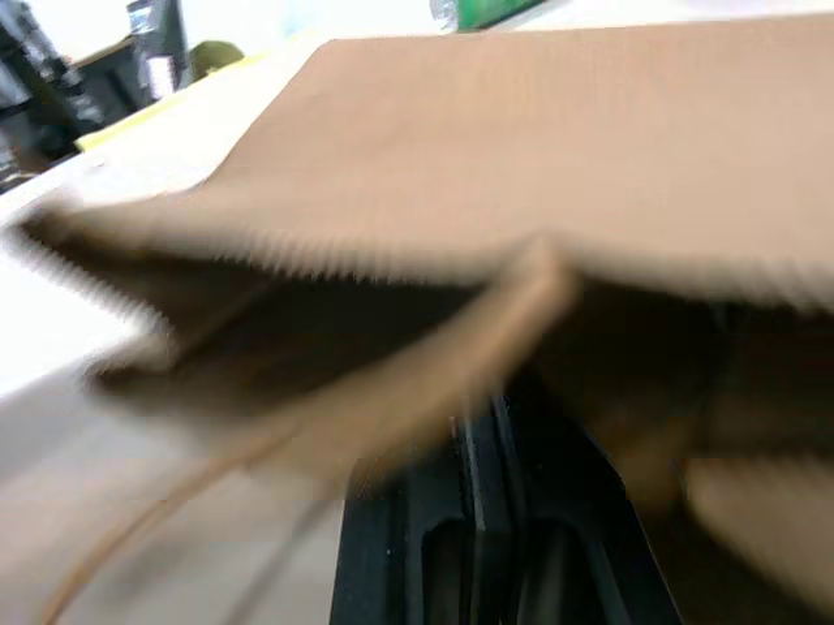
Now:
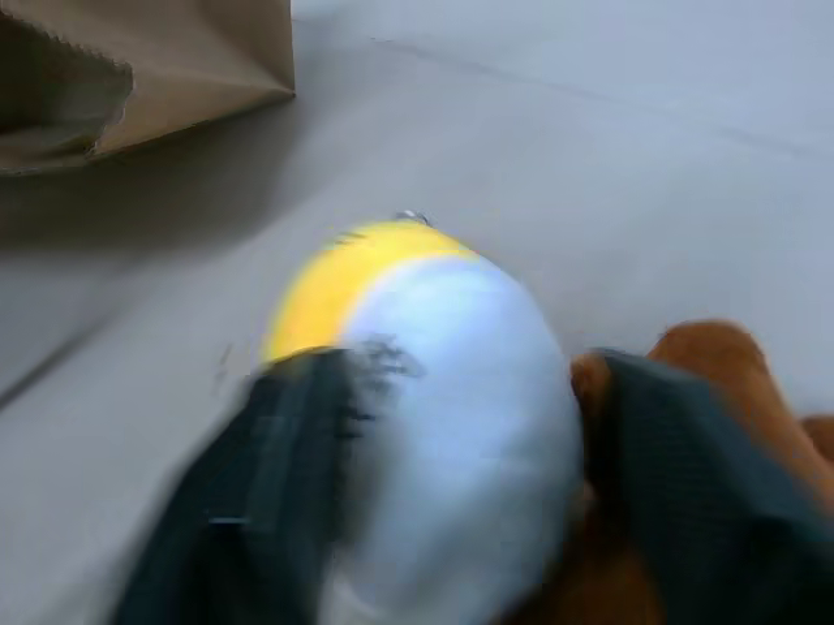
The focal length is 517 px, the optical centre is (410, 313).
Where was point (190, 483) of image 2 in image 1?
on the gripper
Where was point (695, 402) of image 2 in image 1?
on the gripper
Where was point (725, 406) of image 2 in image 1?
on the gripper
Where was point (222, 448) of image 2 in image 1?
on the gripper
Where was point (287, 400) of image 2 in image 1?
on the gripper
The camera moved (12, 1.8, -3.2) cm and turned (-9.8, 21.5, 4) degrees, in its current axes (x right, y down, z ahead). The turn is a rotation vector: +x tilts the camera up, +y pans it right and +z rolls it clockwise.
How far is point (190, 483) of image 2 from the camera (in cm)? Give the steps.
Same point in image 1: it moves with the camera, so can't triangulate
Depth by eye ~ 6.2 cm
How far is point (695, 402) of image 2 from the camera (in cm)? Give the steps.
Same point in image 1: it moves with the camera, so can't triangulate
Depth by eye ~ 7.0 cm
